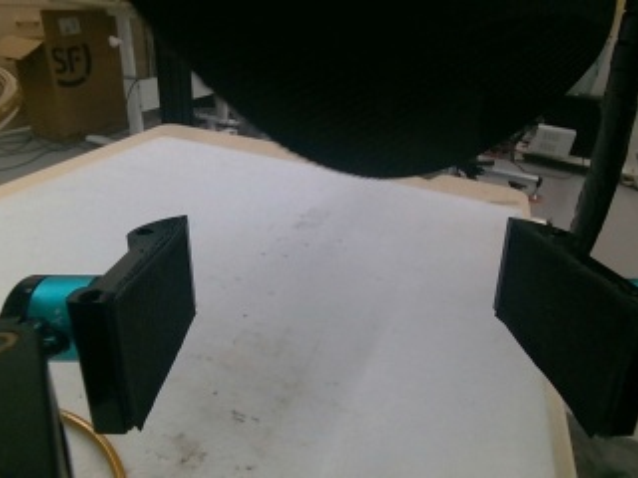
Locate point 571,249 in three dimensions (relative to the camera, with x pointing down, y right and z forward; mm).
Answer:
(2, 49, 86)

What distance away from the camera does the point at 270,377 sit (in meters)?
0.261

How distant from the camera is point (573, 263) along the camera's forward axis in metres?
0.081

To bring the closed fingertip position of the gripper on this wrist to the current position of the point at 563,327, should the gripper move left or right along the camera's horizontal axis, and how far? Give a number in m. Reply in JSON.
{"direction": "right", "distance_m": 0.040}

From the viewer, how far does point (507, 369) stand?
0.936 feet

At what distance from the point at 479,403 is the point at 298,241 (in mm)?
208

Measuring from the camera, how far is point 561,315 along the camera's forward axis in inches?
3.31

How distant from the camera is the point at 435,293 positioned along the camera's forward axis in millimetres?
353

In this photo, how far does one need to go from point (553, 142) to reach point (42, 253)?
3.262 m

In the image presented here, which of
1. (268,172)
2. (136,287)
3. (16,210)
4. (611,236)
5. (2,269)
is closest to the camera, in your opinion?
(136,287)

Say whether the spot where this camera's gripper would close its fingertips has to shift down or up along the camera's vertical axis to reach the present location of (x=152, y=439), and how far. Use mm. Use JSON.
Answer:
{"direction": "down", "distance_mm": 95}

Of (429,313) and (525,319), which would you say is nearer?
(525,319)

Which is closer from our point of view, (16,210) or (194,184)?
(16,210)

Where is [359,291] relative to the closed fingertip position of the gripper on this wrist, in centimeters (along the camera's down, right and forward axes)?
(3.4, 2.6, 23.1)

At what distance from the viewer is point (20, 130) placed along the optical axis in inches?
100.23

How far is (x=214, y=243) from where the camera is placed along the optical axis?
38.6cm

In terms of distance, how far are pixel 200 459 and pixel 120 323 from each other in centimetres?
17.4

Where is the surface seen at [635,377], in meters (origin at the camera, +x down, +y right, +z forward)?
(0.022, 0.050, 0.070)

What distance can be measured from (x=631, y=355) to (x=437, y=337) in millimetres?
246

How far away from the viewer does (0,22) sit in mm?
2282

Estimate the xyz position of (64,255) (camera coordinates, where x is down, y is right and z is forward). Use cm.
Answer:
(1.4, -21.0, 34.9)

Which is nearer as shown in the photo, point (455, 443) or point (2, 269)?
point (455, 443)

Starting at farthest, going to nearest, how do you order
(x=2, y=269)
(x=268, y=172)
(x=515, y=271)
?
(x=268, y=172) → (x=2, y=269) → (x=515, y=271)

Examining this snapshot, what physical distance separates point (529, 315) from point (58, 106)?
2.678 metres

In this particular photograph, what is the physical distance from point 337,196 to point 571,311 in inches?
16.71

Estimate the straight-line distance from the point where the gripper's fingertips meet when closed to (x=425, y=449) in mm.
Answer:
162

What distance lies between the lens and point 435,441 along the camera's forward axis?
23.4cm
